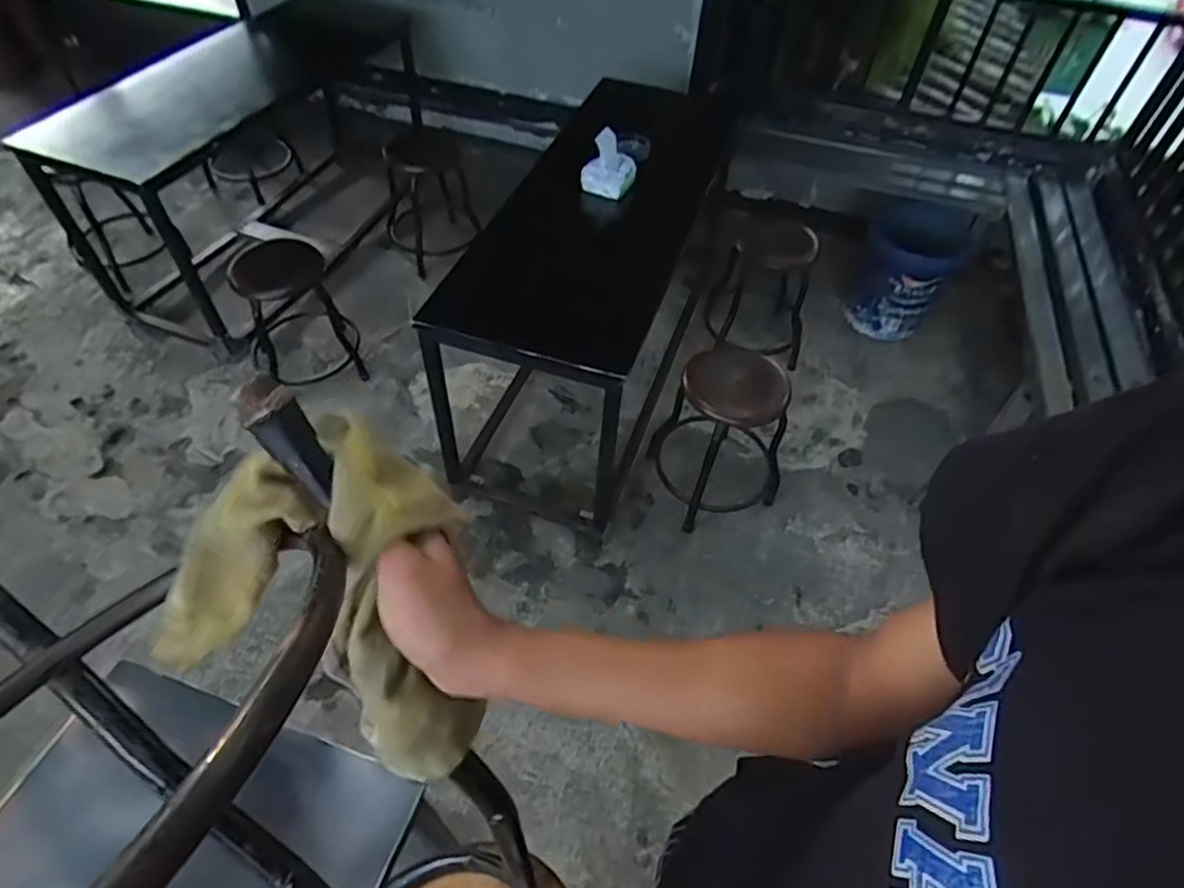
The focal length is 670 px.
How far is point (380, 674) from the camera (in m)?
0.32
